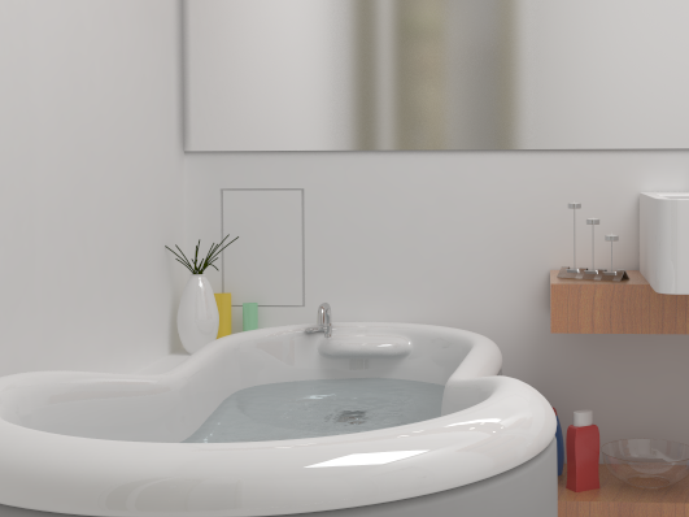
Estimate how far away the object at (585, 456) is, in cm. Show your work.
Endpoints: (582, 410), (582, 491)
Real size ~ 20.9 cm
Size in the image = 491 - 410 = 81 px
Focal length ~ 1150 px
Depth = focal length * real size / size in the image = 1150 * 20.9 / 81 = 296.7 cm
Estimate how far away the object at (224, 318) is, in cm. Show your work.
Endpoints: (222, 292), (225, 336)
Real size ~ 12.5 cm
Size in the image = sqrt((225 - 222)**2 + (336 - 292)**2) = 44 px
Depth = focal length * real size / size in the image = 1150 * 12.5 / 44 = 326.7 cm
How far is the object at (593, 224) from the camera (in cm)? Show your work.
Endpoints: (579, 203), (579, 280)
Real size ~ 19.7 cm
Size in the image = 280 - 203 = 77 px
Depth = focal length * real size / size in the image = 1150 * 19.7 / 77 = 294.2 cm
